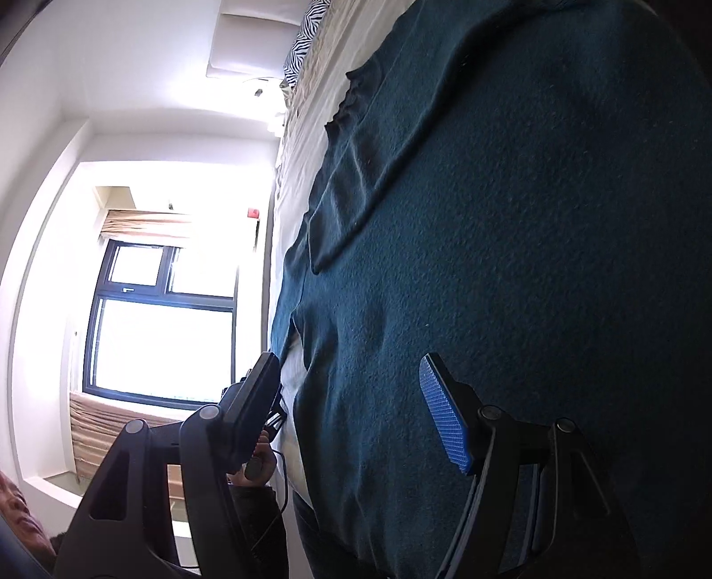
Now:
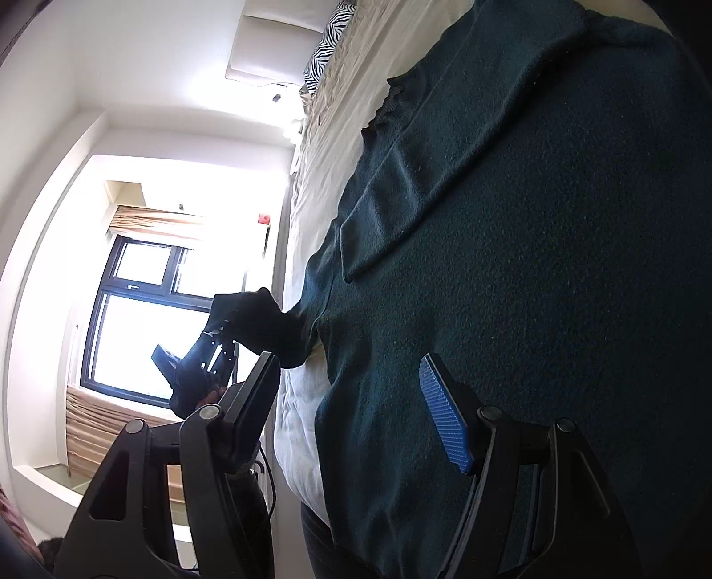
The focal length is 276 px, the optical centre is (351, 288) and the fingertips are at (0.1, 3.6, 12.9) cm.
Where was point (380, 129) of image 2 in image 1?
[342, 123]
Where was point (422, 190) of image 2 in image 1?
[370, 182]
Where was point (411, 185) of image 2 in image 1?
[362, 178]
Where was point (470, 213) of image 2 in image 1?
[409, 202]
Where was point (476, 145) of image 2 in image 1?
[412, 135]
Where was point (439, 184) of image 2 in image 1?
[382, 175]
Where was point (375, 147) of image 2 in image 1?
[338, 140]
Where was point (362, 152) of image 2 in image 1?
[327, 146]
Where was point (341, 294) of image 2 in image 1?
[311, 285]
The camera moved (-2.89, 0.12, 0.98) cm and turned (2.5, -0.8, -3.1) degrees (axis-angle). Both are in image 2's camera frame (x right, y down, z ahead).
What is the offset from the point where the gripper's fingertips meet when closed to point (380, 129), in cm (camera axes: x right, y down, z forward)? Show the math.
Same point in image 1: (342, 123)
Lens distortion: too large to triangulate
Estimated depth ≈ 27.0 cm
Right of the camera ≈ 3.3 cm
Down from the camera ≈ -17.7 cm
Offset = (right, down, depth) - fingertips = (3.3, -17.7, 27.0) - (0.1, 3.6, 12.9) = (3.2, -21.3, 14.1) cm
Would the fingertips close on that exact spot? no
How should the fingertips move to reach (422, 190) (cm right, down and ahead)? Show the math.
Same point in image 1: (370, 182)
Lens distortion: too large to triangulate
Estimated depth ≈ 18.5 cm
Right of the camera ≈ 5.1 cm
Down from the camera ≈ -7.0 cm
Offset = (right, down, depth) - fingertips = (5.1, -7.0, 18.5) - (0.1, 3.6, 12.9) = (5.0, -10.6, 5.6) cm
Would the fingertips close on that exact spot? no
